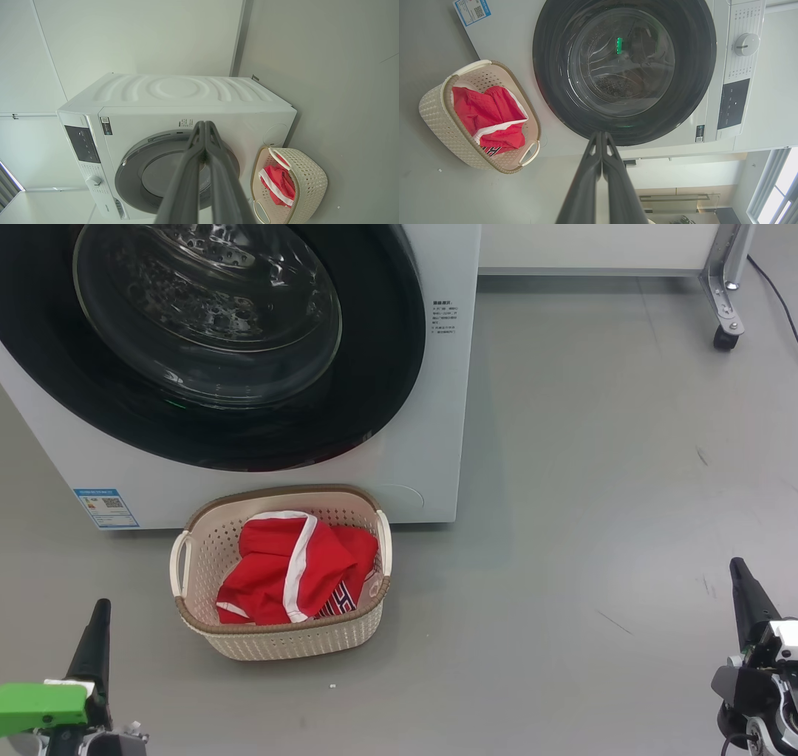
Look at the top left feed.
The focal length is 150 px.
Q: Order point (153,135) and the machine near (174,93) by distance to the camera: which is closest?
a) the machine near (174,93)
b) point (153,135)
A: b) point (153,135)
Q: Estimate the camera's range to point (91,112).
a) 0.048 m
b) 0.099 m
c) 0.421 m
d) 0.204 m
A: c) 0.421 m
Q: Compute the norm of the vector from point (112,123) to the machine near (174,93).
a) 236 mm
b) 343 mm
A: a) 236 mm
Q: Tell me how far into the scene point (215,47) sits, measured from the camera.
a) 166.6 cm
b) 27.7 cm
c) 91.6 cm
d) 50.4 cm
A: c) 91.6 cm
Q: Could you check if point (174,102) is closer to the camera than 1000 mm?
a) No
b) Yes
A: b) Yes
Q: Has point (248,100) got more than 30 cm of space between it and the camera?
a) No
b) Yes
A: b) Yes
